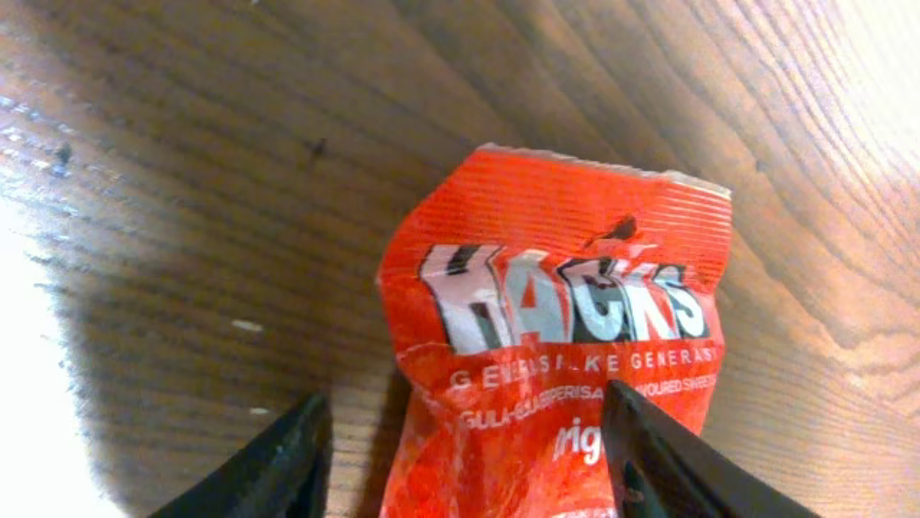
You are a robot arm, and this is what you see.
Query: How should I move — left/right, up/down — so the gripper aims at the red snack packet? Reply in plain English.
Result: I'd say 0.024 m to the right and 0.026 m up.
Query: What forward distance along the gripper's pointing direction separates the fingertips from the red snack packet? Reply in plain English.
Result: 0.028 m or so.
